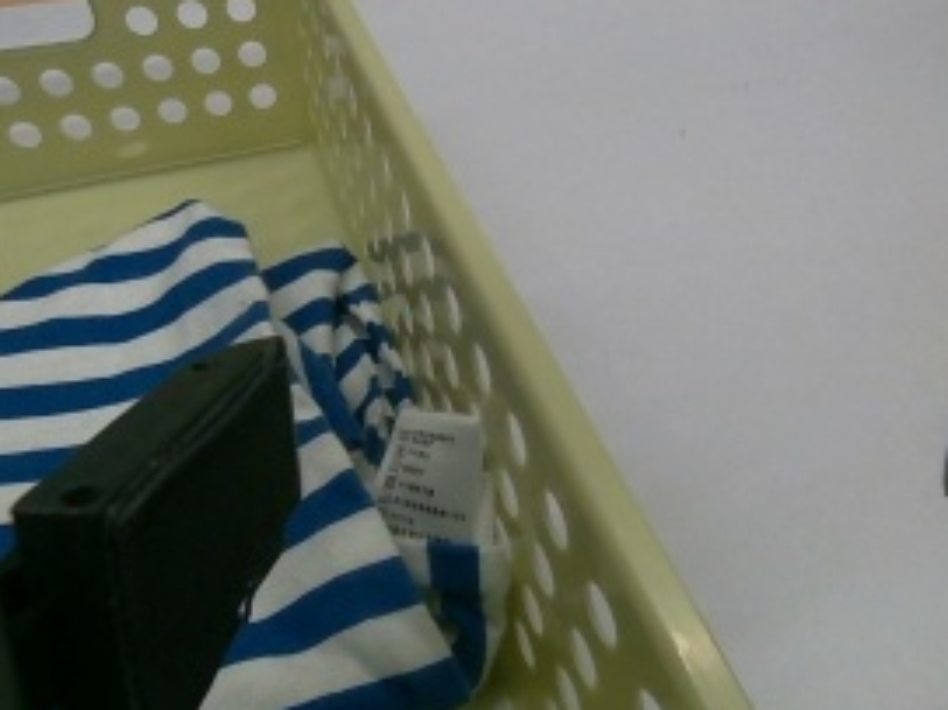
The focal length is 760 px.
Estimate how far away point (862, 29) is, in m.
0.367
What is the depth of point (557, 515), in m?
0.109
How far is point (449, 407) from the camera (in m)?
0.158
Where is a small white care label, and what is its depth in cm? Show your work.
Pixel: (428, 480)
Opposite edges: (428, 414), (428, 536)
Size in pixels = 536 - 414 = 122 px
Physical size: about 2.3 cm
Depth = focal length * physical size / size in pixels = 760 * 2.3 / 122 = 14.3 cm
